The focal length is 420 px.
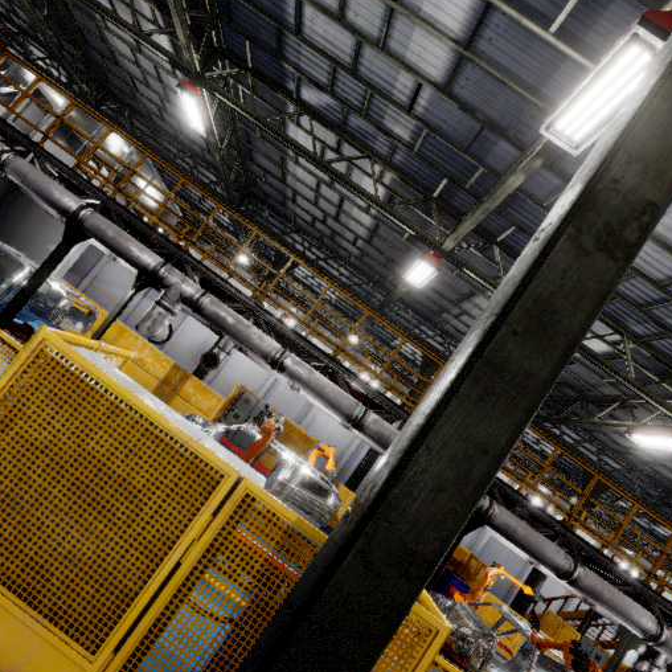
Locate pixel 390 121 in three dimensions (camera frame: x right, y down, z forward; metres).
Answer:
(1.17, -4.72, 9.66)

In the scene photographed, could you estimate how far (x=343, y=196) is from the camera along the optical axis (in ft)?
45.0

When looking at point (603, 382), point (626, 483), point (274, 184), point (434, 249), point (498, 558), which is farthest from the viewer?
point (498, 558)

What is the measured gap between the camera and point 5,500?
3.03m

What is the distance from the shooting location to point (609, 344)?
11873 mm

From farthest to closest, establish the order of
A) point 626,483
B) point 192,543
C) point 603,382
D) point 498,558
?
point 498,558
point 626,483
point 603,382
point 192,543

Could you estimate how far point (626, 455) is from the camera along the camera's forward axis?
18126 mm

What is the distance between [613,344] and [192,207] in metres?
23.8

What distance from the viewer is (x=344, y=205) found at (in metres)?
14.3

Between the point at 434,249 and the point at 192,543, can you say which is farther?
the point at 434,249

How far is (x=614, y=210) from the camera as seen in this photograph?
247 cm

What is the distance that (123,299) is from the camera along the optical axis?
40.9 ft

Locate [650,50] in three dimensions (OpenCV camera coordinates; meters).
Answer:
(3.00, -2.73, 4.42)

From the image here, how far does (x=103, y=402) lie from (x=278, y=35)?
932cm

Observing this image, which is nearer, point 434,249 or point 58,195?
point 58,195

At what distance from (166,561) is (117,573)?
376 mm

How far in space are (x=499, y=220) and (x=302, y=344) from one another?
5544mm

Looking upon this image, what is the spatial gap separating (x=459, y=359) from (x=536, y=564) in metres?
13.6

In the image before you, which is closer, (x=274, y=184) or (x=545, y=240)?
(x=545, y=240)

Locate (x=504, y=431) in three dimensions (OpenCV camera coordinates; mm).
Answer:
(853, 496, 2214)

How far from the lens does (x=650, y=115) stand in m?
2.58

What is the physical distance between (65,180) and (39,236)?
24.0 ft

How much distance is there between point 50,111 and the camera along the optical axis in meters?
9.16
